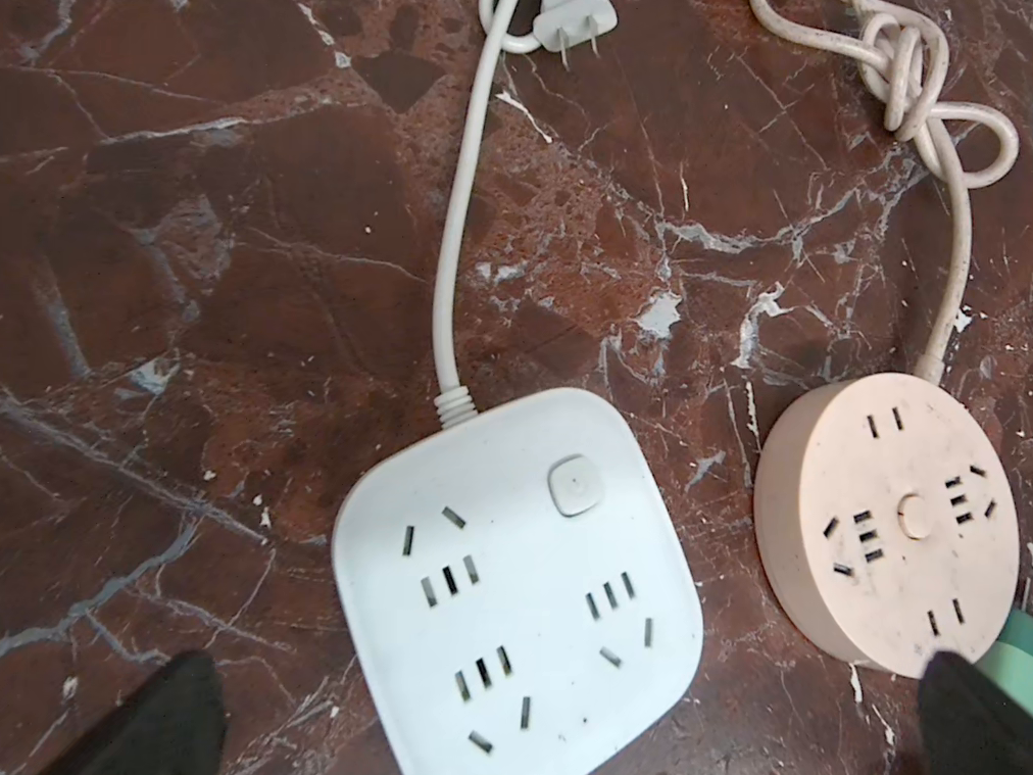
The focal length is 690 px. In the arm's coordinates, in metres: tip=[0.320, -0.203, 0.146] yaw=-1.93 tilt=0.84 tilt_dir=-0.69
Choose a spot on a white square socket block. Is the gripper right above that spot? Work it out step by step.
White square socket block: at (514, 606)
Spot straight below the gripper: (441, 625)
Offset right in the image ≈ 0.021 m
Offset up in the image ≈ 0.005 m
Image right, in the arm's axes = (cos(yaw), sin(yaw)) = (cos(-1.93), sin(-1.93)) = (-0.352, -0.936)
Image up, in the arm's axes = (-sin(yaw), cos(yaw)) = (0.936, -0.352)
Move = offset right × image right + offset up × image up = 0.021 × (-0.352, -0.936) + 0.005 × (0.936, -0.352) = (-0.003, -0.021) m
New position = tip + move = (0.320, -0.203) + (-0.003, -0.021) = (0.317, -0.224) m
Distance to move = √((-0.003)² + (-0.021)²) = 0.021 m
Lined up (within 0.02 m)? 0.021 ≥ 0.02, so no
